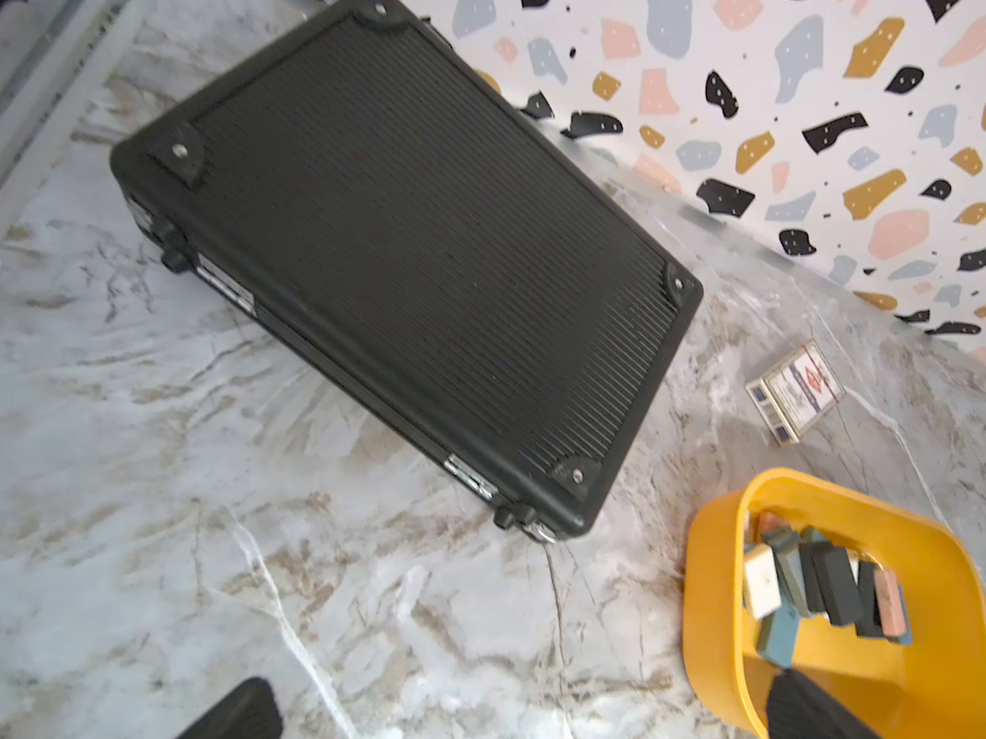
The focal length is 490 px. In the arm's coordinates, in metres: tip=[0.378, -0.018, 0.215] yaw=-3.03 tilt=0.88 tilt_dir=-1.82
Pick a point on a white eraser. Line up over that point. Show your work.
White eraser: pixel (759, 564)
Where the gripper would land: (382, 637)
Offset right in the picture ≈ 0.243 m
Offset up in the picture ≈ 0.039 m
Picture right, in the arm's axes = (cos(yaw), sin(yaw)) = (cos(-3.03), sin(-3.03)) = (-0.994, -0.111)
Picture up, in the arm's axes = (-sin(yaw), cos(yaw)) = (0.111, -0.994)
Move = offset right * picture right + offset up * picture up = 0.243 * (-0.994, -0.111) + 0.039 * (0.111, -0.994) = (-0.237, -0.066) m
Target = tip + move = (0.378, -0.018) + (-0.237, -0.066) = (0.141, -0.084) m
Length of the move = sqrt((-0.237)^2 + (-0.066)^2) = 0.246 m
Already lined up (within 0.02 m)? 0.246 >= 0.02, so no
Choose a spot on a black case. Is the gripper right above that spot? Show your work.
Black case: pixel (358, 192)
Where the gripper would land: (382, 637)
Offset right in the picture ≈ -0.041 m
Offset up in the picture ≈ 0.216 m
Picture right, in the arm's axes = (cos(yaw), sin(yaw)) = (cos(-3.03), sin(-3.03)) = (-0.994, -0.111)
Picture up, in the arm's axes = (-sin(yaw), cos(yaw)) = (0.111, -0.994)
Move = offset right * picture right + offset up * picture up = -0.041 * (-0.994, -0.111) + 0.216 * (0.111, -0.994) = (0.065, -0.210) m
Target = tip + move = (0.378, -0.018) + (0.065, -0.210) = (0.443, -0.228) m
Length of the move = sqrt(0.065^2 + (-0.210)^2) = 0.220 m
Lined up (within 0.02 m)? 0.220 >= 0.02, so no
